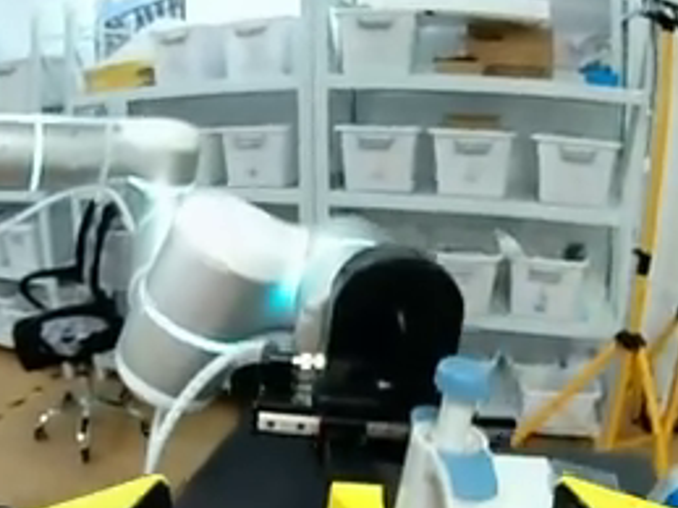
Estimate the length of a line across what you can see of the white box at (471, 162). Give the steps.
Real size ≈ 25.0 cm
Opposite edges: (435, 162), (509, 162)
Apparent size = 509 - 435 = 74 px
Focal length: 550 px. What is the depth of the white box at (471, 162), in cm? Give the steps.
Distance = focal length · real size / apparent size = 550 · 25.0 / 74 = 185.8 cm
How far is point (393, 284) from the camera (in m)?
0.266
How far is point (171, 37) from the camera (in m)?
1.930
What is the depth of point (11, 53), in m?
2.716
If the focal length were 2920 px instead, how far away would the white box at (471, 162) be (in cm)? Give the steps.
Distance = focal length · real size / apparent size = 2920 · 25.0 / 74 = 986.5 cm
